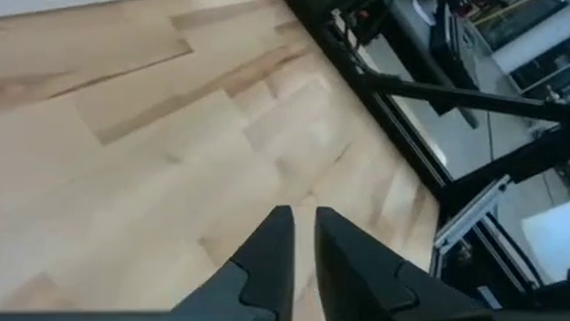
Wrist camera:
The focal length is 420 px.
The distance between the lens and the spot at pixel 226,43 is 18.7 in.
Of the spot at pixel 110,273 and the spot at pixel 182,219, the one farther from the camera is the spot at pixel 182,219.
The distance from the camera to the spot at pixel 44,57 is 11.0 in.
